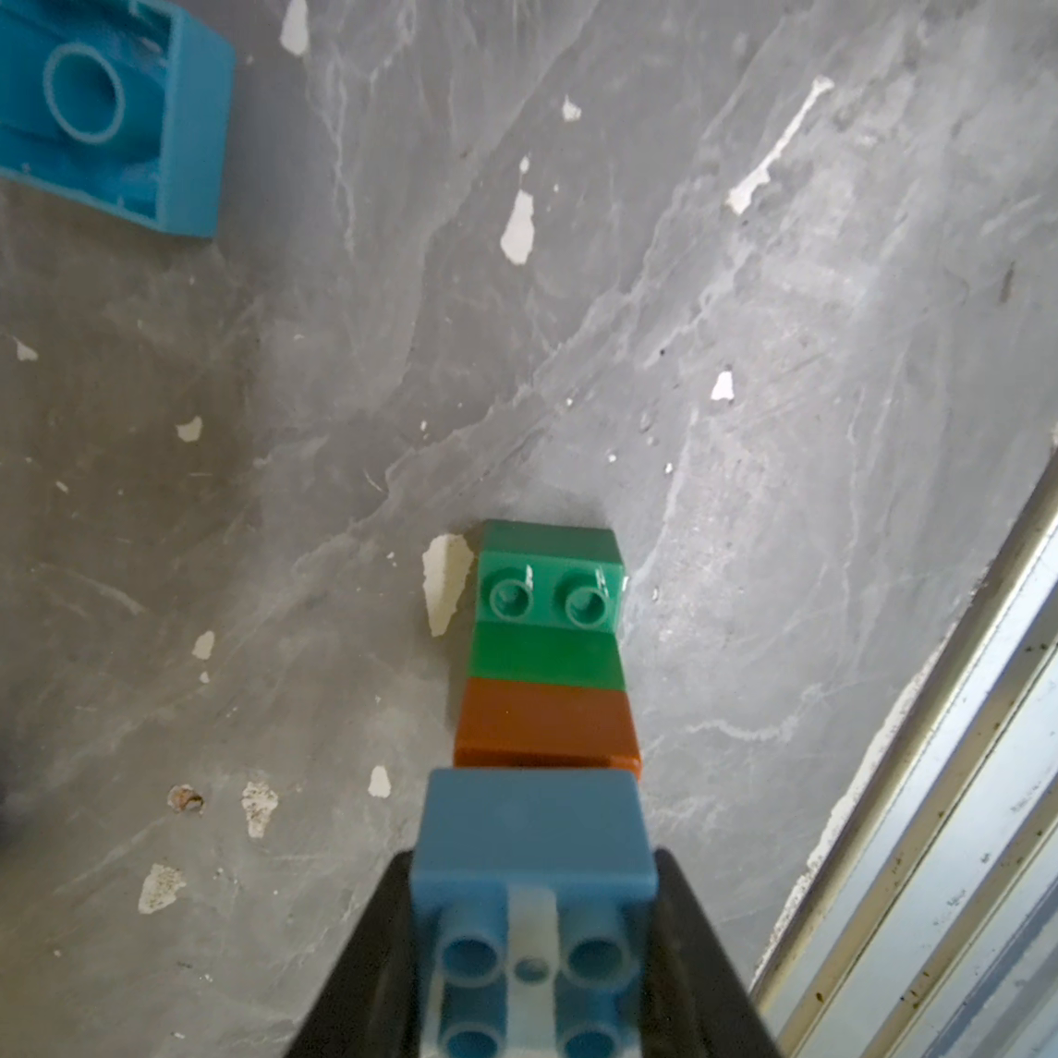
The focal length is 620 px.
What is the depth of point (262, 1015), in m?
0.211
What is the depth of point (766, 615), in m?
0.155
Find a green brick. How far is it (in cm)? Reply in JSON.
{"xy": [552, 571], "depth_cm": 13.1}
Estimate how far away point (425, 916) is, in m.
0.080
